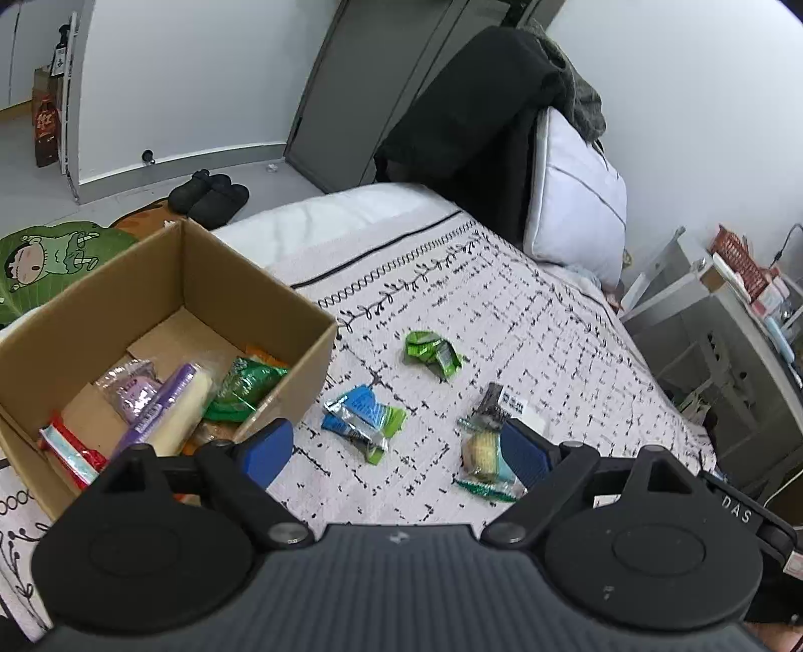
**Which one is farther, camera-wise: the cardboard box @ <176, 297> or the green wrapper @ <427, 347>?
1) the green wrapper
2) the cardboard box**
1

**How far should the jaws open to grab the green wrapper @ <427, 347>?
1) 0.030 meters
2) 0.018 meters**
1

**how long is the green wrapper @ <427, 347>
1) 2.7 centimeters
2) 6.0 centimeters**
2

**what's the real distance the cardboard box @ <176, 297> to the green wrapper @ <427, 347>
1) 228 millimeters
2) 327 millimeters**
1

